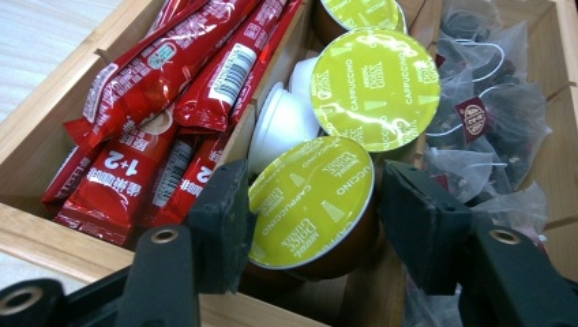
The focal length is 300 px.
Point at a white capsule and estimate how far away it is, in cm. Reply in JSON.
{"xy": [280, 126], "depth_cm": 14.1}
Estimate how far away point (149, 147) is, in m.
0.12
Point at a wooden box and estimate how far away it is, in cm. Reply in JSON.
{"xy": [48, 235], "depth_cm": 9.0}
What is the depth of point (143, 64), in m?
0.12
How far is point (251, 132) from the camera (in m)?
0.13
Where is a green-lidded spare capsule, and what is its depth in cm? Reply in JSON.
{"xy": [374, 89], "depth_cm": 12.4}
